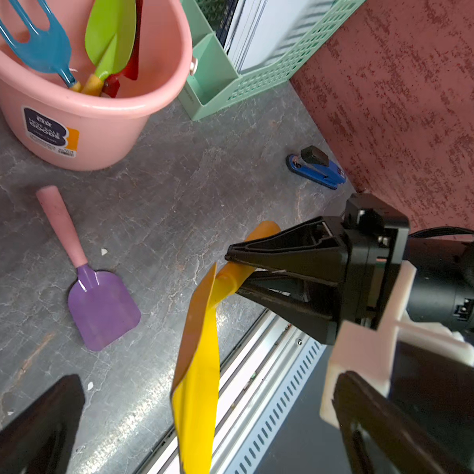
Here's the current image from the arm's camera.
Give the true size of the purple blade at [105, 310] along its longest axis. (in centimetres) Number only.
9.9
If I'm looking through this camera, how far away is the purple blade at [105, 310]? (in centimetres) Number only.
34.9
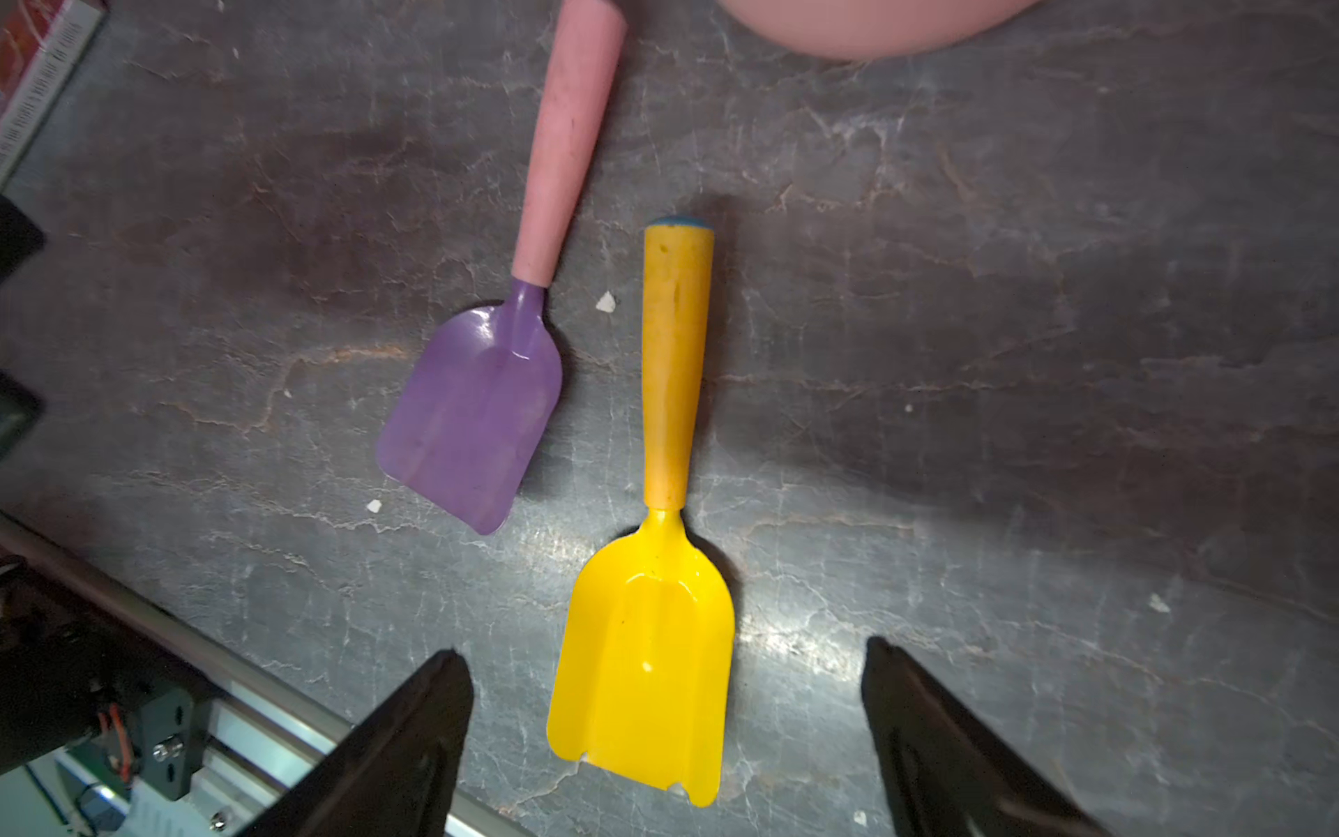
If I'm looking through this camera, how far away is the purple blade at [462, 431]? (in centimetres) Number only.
21.4
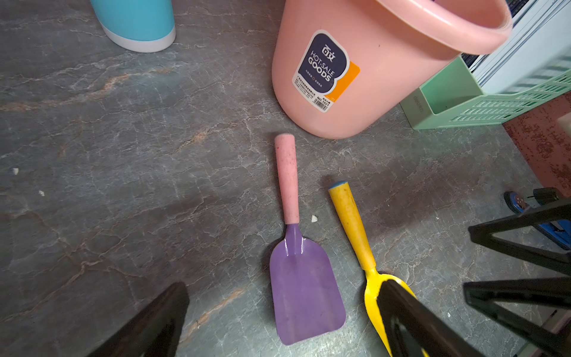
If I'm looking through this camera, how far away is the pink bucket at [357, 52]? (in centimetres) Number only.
16.8
